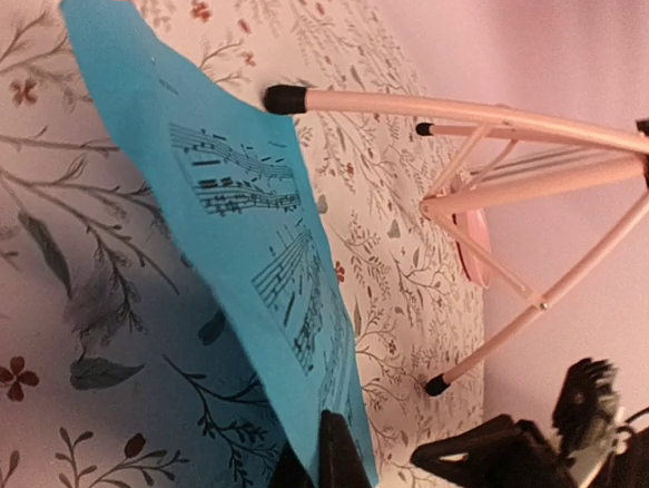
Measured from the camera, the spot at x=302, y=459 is 7 centimeters away.
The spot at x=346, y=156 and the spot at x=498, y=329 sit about 58 centimeters from each other.
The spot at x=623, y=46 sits 47 centimeters from the camera.
